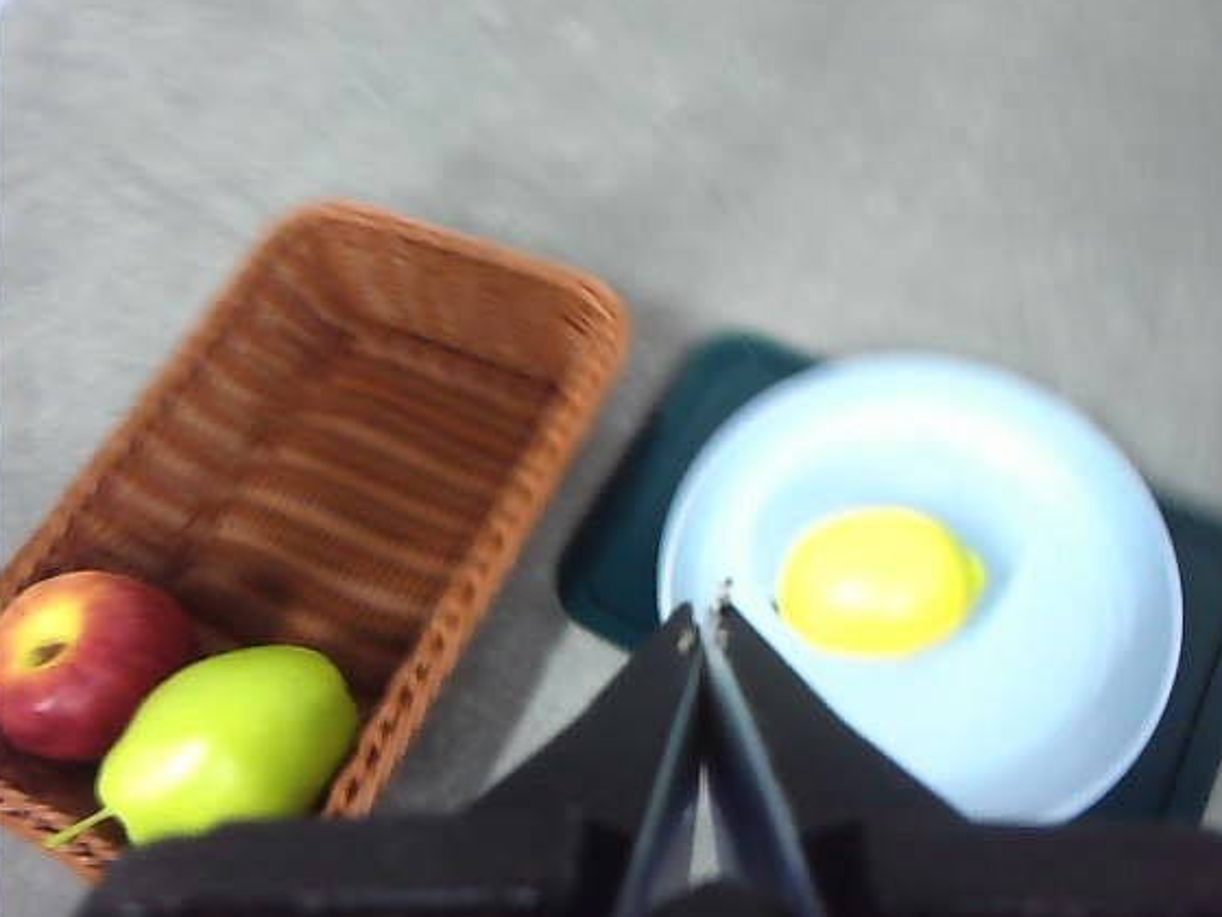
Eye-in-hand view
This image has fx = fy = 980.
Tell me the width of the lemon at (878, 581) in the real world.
~2.9 inches.

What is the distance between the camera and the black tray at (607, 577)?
~15.4 inches.

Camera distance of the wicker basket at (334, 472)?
~16.6 inches.

